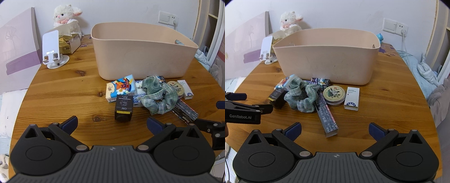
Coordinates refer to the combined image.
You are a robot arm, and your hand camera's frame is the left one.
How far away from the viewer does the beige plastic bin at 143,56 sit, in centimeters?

20.8 cm from the camera.

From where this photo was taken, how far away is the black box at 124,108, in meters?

The black box at 124,108 sits about 0.185 m away.

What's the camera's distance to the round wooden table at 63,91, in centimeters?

That's 25.8 cm.

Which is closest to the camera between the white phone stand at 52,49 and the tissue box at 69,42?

the white phone stand

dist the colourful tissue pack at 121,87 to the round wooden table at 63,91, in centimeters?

It comes to 15.6 cm.

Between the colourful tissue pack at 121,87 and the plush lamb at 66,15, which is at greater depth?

The plush lamb is farther.

